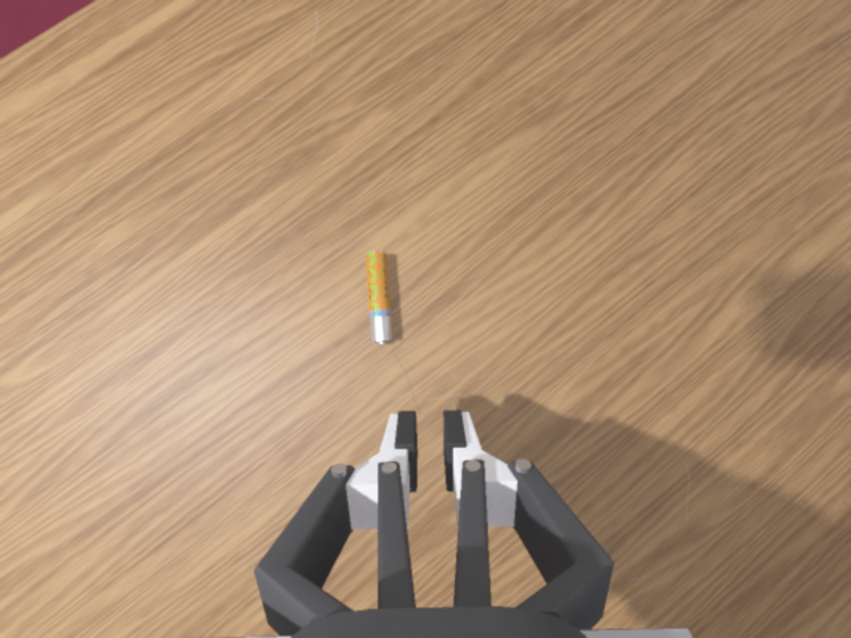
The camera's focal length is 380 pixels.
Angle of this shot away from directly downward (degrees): 7°
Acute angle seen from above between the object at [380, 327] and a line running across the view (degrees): 85°
